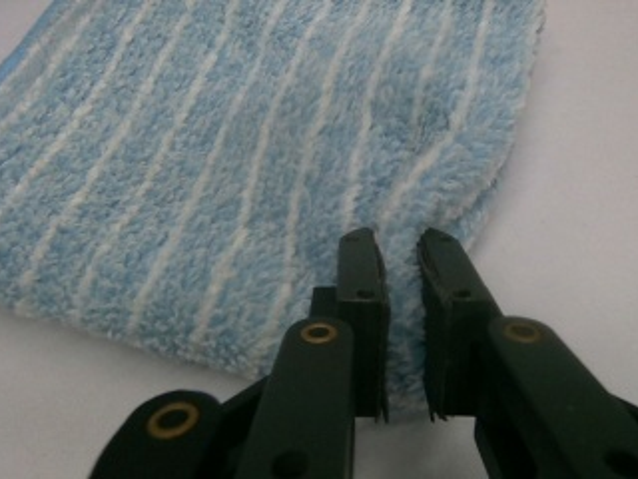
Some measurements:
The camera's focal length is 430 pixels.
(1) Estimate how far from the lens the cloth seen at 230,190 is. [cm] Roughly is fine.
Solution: 12 cm
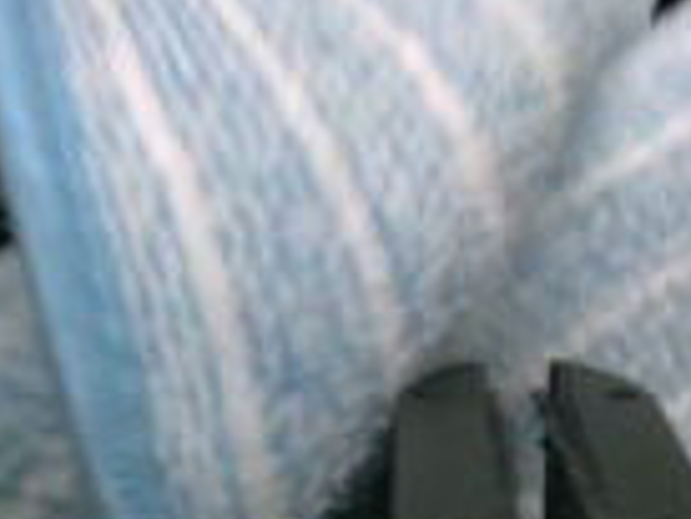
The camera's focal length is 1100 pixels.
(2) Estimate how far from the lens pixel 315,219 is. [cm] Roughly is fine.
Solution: 12 cm
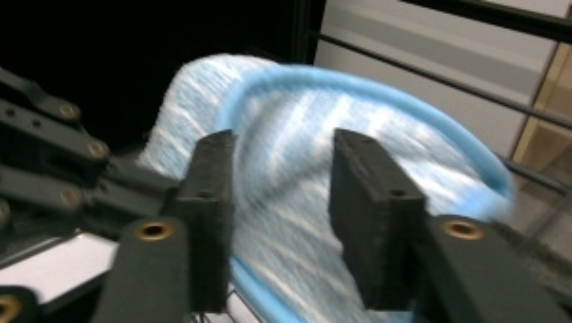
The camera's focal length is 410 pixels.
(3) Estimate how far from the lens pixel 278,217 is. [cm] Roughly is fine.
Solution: 17 cm
